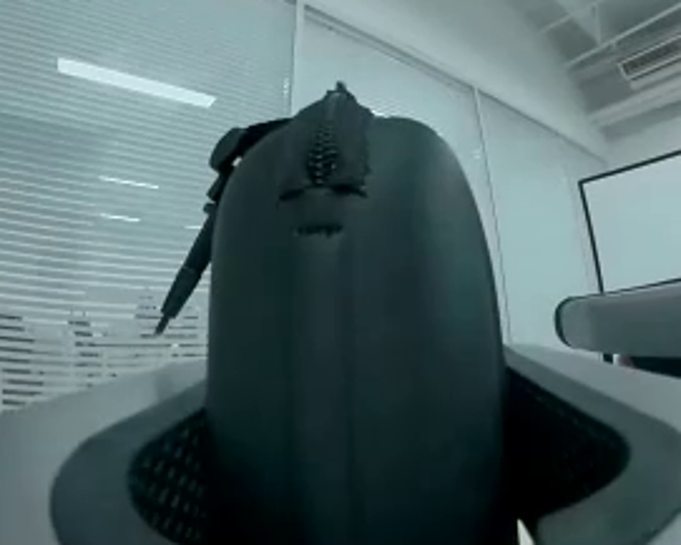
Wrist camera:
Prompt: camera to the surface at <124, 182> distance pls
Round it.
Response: 86 cm

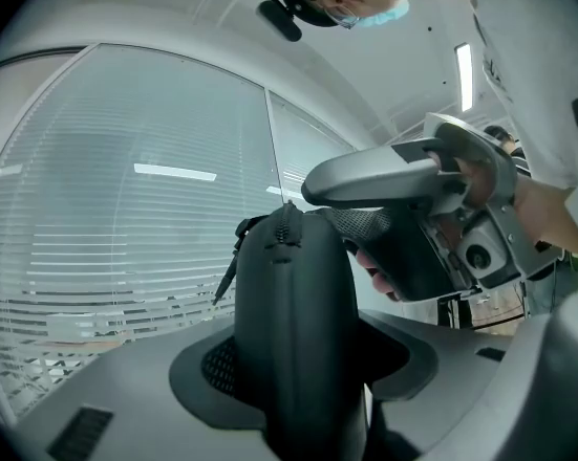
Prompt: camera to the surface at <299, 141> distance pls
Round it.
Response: 89 cm

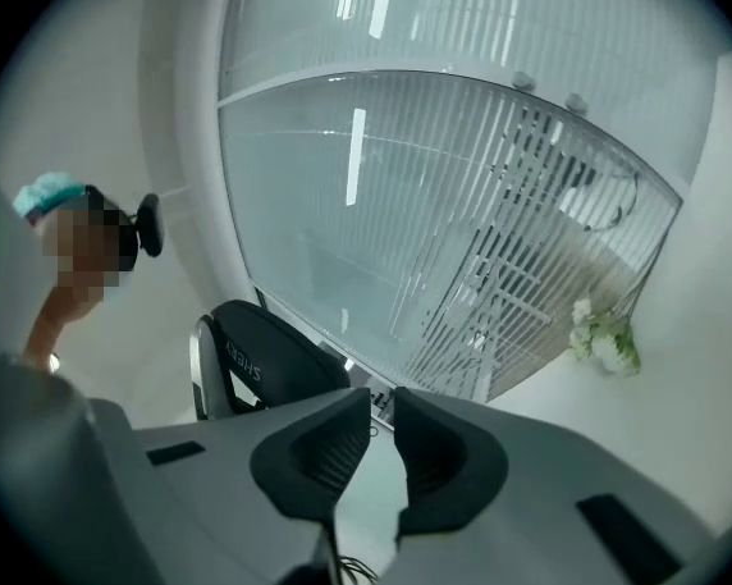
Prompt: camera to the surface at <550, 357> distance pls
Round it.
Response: 39 cm

